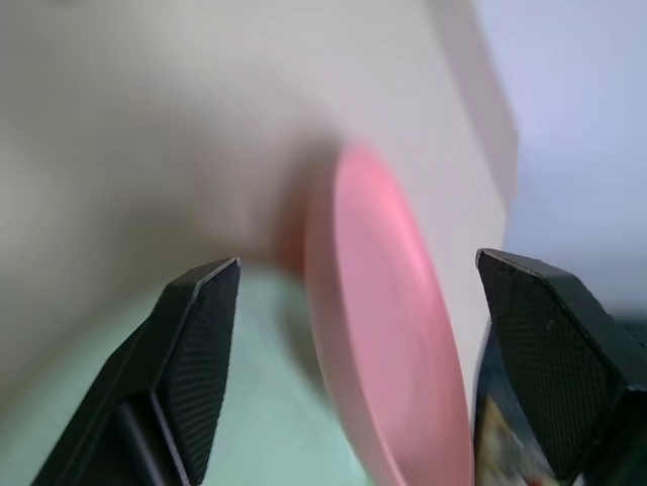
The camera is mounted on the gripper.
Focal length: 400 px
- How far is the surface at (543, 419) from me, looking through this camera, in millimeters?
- 74 millimeters
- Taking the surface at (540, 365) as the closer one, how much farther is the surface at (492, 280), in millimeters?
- 21 millimeters
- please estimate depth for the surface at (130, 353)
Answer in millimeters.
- 61 millimeters
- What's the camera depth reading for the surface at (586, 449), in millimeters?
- 64 millimeters
